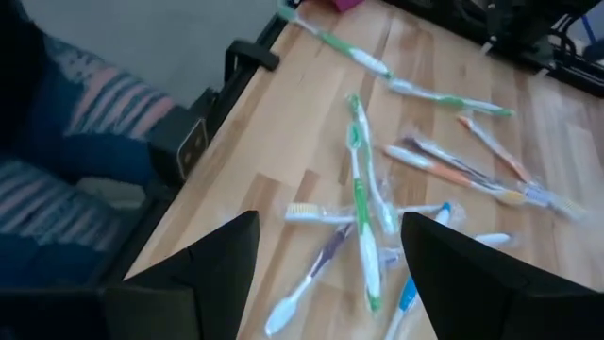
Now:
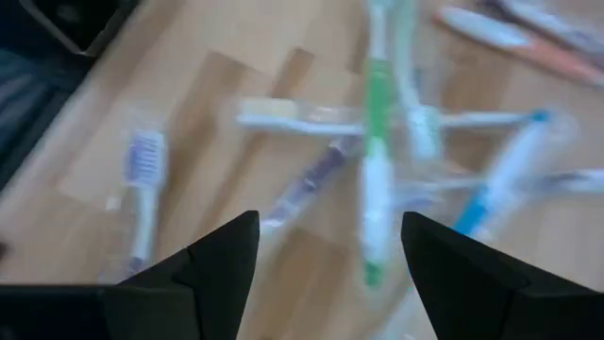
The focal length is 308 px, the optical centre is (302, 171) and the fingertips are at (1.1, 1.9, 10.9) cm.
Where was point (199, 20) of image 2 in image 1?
[247, 154]
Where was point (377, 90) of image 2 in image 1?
[359, 193]
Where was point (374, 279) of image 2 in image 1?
[375, 304]
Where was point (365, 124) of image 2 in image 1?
[356, 215]
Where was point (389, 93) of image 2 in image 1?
[365, 196]
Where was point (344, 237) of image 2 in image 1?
[349, 285]
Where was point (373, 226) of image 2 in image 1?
[370, 273]
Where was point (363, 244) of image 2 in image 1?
[366, 284]
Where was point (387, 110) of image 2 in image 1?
[367, 206]
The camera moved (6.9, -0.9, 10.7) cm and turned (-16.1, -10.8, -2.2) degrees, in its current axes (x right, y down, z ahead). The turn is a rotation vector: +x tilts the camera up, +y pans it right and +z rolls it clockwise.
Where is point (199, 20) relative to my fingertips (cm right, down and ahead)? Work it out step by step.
Same point in image 1: (247, 154)
Lens distortion: small
Corrected for the turn = (247, 154) rotated by (16.1, 10.8, 2.2) degrees = (307, 63)
Disparity in x = 307 - 199 = 108 px
Pixels from centre = 307 - 302 = 5 px
Depth = (focal length * move right - pixels from centre * move ahead) / disparity = (308 * 6.9 - 5 * 10.7) / 108 = (2125.2 - 53.5) / 108 = 2071.7 / 108 = 19.2 cm
Right of the camera = (x - centre x) * depth / focal length = (199 - 302) * 19.2 / 308 = -6.4 cm
Down from the camera = (y - centre y) * depth / focal length = (20 - 171) * 19.2 / 308 = -9.4 cm
From the fingertips = (right, down, depth) - fingertips = (-6.4, -9.4, 19.2) - (1.1, 1.9, 10.9) = (-7.5, -11.3, 8.3) cm
Between the fingers? no
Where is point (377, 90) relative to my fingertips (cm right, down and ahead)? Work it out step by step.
Same point in image 1: (359, 193)
Lens distortion: small
Corrected for the turn = (359, 193) rotated by (16.1, 10.8, 2.2) degrees = (425, 108)
Disparity in x = 425 - 377 = 48 px
Pixels from centre = 425 - 302 = 123 px
Depth = (focal length * move right - pixels from centre * move ahead) / disparity = (308 * 6.9 - 123 * 10.7) / 48 = (2125.2 - 1316.1) / 48 = 809.1 / 48 = 16.9 cm
Right of the camera = (x - centre x) * depth / focal length = (377 - 302) * 16.9 / 308 = 4.1 cm
Down from the camera = (y - centre y) * depth / focal length = (90 - 171) * 16.9 / 308 = -4.4 cm
From the fingertips = (right, down, depth) - fingertips = (4.1, -4.4, 16.9) - (1.1, 1.9, 10.9) = (3.0, -6.3, 6.0) cm
Between the fingers? no
